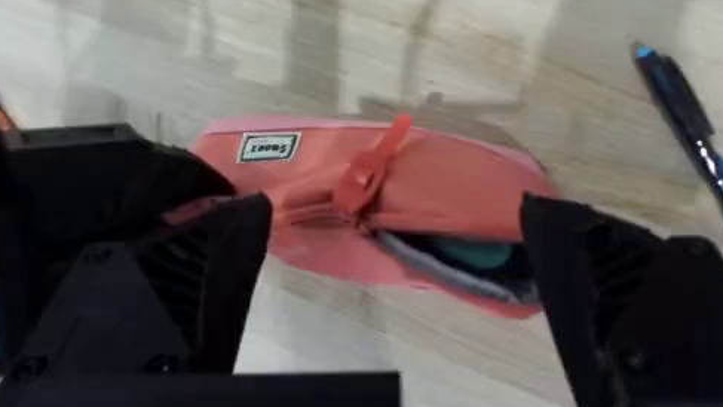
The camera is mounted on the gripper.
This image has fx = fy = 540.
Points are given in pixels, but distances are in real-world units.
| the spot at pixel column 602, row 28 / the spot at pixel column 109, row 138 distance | 244 millimetres. |
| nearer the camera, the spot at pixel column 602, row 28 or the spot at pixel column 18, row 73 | The spot at pixel column 602, row 28. |
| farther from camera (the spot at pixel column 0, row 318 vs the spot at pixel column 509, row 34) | The spot at pixel column 509, row 34. |
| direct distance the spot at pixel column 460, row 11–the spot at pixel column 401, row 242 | 135 millimetres. |
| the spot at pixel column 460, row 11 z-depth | 291 millimetres. |
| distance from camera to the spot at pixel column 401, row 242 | 252 millimetres. |
